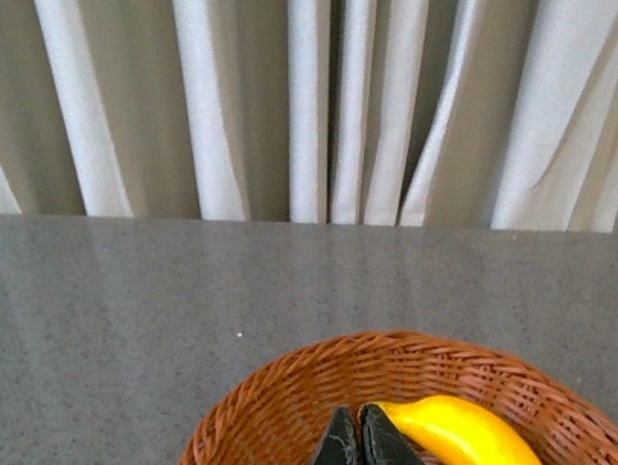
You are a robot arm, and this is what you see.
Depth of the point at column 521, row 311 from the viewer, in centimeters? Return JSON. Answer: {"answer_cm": 52.3}
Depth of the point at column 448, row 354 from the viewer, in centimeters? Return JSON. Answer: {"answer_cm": 37.5}
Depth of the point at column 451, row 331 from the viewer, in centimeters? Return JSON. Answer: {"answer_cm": 49.6}
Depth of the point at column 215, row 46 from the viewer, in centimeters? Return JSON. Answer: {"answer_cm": 57.3}
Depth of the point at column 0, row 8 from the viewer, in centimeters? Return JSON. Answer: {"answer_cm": 61.9}
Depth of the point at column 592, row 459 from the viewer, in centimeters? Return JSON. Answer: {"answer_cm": 31.0}
